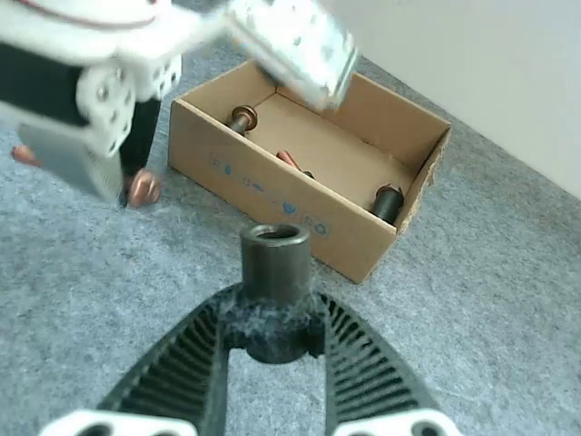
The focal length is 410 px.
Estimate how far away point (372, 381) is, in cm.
8.7
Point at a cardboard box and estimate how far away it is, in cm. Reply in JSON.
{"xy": [273, 194], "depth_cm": 24.1}
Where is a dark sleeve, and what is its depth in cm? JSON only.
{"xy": [273, 263], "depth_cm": 10.0}
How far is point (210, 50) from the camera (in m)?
0.40
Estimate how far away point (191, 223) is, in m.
0.25
